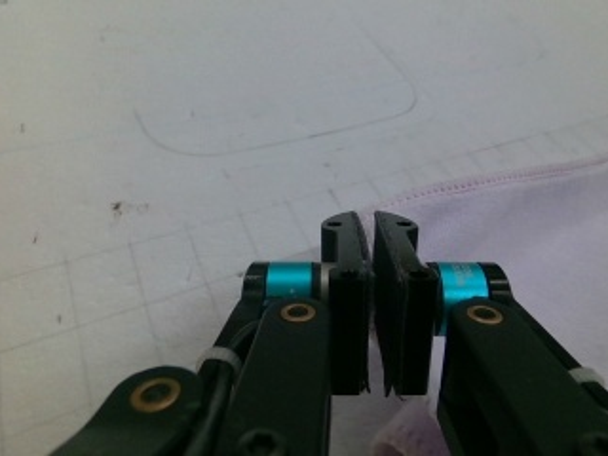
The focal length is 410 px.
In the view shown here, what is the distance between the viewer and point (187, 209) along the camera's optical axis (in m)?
0.157

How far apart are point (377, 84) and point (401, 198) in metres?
0.084

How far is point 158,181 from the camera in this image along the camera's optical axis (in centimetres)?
16.3

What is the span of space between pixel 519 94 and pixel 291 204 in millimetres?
172

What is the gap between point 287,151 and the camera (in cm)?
18.4

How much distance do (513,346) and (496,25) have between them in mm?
307

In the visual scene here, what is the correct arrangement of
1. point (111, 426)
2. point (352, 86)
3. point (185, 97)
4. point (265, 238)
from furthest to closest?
1. point (352, 86)
2. point (185, 97)
3. point (265, 238)
4. point (111, 426)

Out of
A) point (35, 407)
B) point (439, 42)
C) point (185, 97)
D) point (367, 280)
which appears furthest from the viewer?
point (439, 42)

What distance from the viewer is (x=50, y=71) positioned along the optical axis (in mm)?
193

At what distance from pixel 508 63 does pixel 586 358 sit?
20.0cm

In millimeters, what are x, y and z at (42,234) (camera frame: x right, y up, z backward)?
(-88, -2, -142)

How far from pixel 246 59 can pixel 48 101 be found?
0.095m

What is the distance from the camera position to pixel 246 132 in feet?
0.613

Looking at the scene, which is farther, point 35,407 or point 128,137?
point 128,137

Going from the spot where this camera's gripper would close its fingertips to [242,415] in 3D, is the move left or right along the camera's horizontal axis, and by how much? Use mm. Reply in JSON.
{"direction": "left", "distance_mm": 23}

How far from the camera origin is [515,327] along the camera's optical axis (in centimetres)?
6.6

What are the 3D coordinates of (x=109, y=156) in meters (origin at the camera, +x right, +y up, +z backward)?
(-0.077, 0.028, -0.167)

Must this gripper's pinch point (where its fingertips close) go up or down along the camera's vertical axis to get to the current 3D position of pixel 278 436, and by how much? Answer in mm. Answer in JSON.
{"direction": "down", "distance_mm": 16}

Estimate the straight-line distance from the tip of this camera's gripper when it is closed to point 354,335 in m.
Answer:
0.035

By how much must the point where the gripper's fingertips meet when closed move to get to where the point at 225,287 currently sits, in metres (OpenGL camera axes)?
(-0.042, -0.013, -0.027)

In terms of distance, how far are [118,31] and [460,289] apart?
22.1cm

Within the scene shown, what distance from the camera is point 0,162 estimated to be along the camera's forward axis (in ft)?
0.518

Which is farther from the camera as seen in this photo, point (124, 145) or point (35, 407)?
point (124, 145)

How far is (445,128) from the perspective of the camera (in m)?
0.211

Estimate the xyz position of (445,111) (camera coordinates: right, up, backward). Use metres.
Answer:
(0.077, 0.064, -0.220)

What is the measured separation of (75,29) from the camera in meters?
0.214
